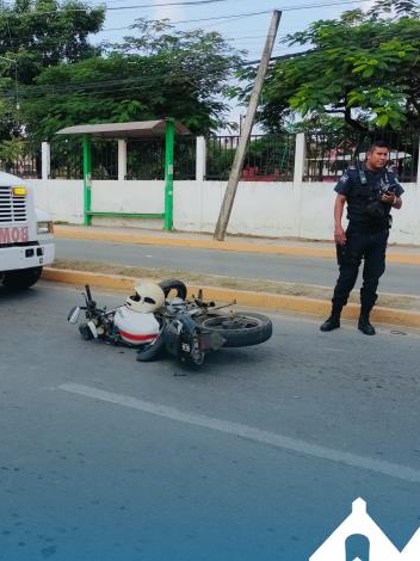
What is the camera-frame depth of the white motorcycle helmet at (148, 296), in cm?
598.8
